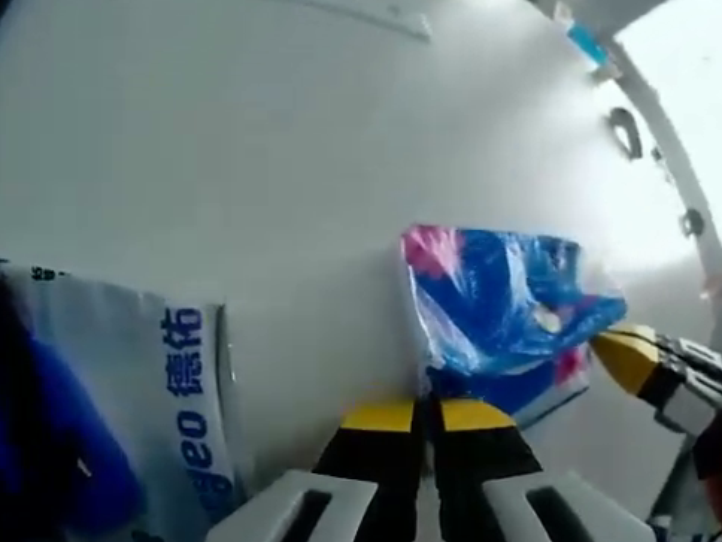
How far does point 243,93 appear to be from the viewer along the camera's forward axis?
0.14 meters

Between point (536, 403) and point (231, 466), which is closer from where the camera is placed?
point (231, 466)

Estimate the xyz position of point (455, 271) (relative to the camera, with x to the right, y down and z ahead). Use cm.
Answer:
(4.0, 0.0, 13.1)

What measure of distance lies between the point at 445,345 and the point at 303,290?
0.06 m

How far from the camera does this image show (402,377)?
133 millimetres

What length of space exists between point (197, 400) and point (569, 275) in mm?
189

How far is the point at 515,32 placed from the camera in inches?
14.18

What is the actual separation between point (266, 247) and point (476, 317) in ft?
0.30

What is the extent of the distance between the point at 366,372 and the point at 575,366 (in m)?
0.13

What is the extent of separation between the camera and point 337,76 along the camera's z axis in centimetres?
16.7

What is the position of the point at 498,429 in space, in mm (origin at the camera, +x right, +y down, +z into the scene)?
(39, 48, 79)

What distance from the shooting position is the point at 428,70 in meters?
0.21

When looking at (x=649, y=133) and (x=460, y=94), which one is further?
(x=649, y=133)

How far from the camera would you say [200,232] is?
0.12 meters

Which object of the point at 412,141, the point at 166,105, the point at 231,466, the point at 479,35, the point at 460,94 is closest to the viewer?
the point at 231,466

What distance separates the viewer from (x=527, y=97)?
0.27 metres

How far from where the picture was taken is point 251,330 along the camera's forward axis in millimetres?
115

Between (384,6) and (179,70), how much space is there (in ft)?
0.66

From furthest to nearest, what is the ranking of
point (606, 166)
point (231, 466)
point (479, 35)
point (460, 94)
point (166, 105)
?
point (606, 166), point (479, 35), point (460, 94), point (166, 105), point (231, 466)

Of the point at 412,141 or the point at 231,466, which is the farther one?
the point at 412,141

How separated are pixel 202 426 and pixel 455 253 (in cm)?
12.0

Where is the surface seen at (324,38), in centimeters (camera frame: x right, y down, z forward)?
(-3.3, -15.7, 17.4)

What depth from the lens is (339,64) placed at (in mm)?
171
